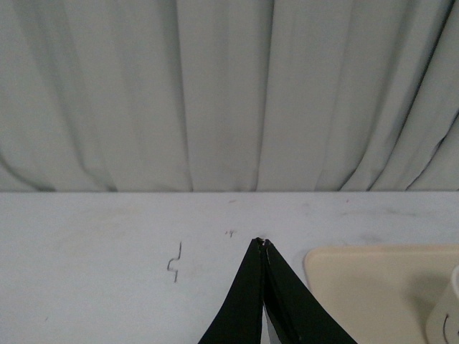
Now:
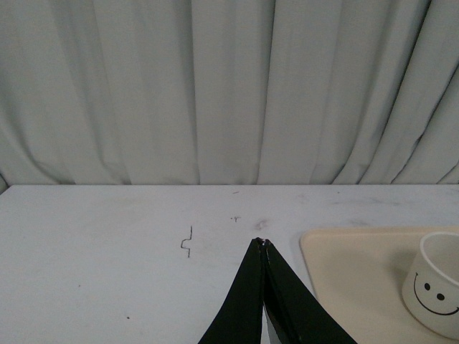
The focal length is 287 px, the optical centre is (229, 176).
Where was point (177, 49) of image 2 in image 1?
[160, 39]
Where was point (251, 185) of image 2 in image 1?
[249, 192]
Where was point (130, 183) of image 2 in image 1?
[116, 189]
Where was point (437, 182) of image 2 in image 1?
[458, 188]
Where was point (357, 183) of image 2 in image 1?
[368, 189]
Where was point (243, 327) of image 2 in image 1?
on the gripper
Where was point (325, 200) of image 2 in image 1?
[332, 210]
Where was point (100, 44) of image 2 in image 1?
[69, 33]
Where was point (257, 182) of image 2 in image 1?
[256, 189]
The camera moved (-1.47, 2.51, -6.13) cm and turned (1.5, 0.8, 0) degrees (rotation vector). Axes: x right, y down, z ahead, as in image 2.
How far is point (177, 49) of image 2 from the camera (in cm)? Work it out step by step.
Same point in image 1: (160, 39)
Lens distortion: small
Corrected for the turn = (160, 39) rotated by (-1.5, -0.8, 0) degrees = (157, 48)
Shift in x = 157 - 177 = -20 px
Pixels from centre = 157 - 229 = -72 px
Depth = (focal length * move right - pixels from centre * move ahead) / shift = (287 * (-1.47) - (-72) * (-6.13)) / (-20) = (-421.89 - 441.36) / (-20) = -863.25 / (-20) = 43.2 cm
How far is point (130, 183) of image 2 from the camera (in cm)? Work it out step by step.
Same point in image 1: (116, 189)
Lens distortion: small
Corrected for the turn = (116, 189) rotated by (-1.5, -0.8, 0) degrees = (111, 197)
Shift in x = 111 - 130 = -19 px
Pixels from centre = 111 - 229 = -118 px
Depth = (focal length * move right - pixels from centre * move ahead) / shift = (287 * (-1.47) - (-118) * (-6.13)) / (-19) = (-421.89 - 723.34) / (-19) = -1145.23 / (-19) = 60.3 cm
